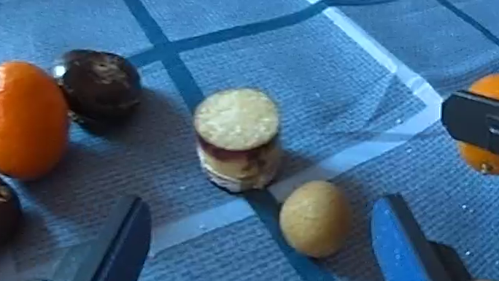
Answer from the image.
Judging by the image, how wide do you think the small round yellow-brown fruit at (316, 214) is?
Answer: 2.5 cm.
